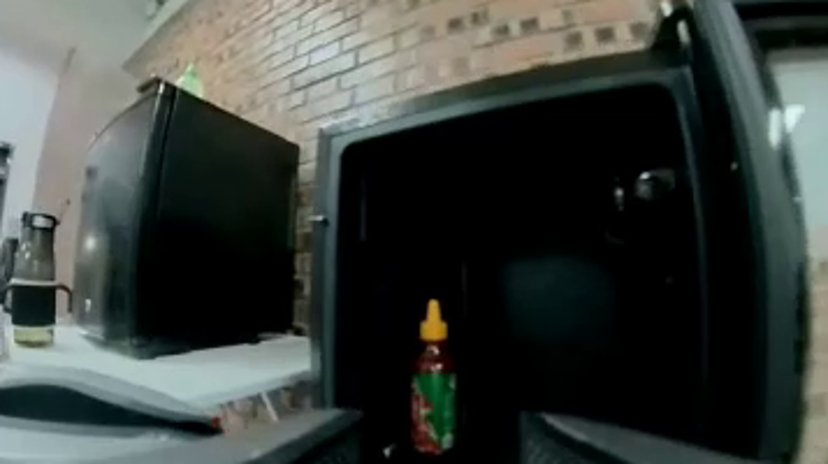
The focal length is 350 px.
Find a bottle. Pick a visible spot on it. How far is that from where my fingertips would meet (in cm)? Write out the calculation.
Where the fingertips would meet: pixel (416, 413), depth ≈ 10.7 cm
Bottle: pixel (437, 367), depth ≈ 38.9 cm
Forward = object depth - fingertip depth = 38.9 - 10.7 = 28.2 cm
Right of the fingertips ≈ 0.6 cm
Down from the fingertips ≈ 8.3 cm
Total distance = √(forward² + right² + down²) = √(28.2² + 0.6² + 8.3²) = 29.4 cm
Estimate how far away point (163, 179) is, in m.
0.513
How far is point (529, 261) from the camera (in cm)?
57.1
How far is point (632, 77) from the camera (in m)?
0.235
